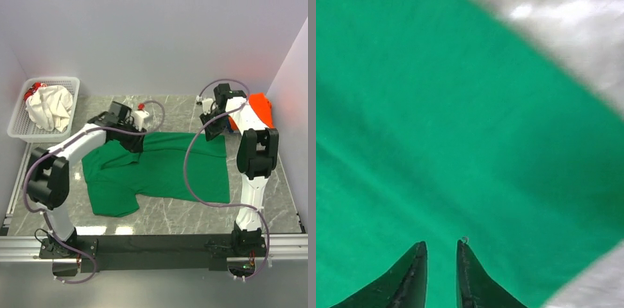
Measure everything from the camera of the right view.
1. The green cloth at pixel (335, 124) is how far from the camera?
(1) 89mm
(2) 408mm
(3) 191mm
3
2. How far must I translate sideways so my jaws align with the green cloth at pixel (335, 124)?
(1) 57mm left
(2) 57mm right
1
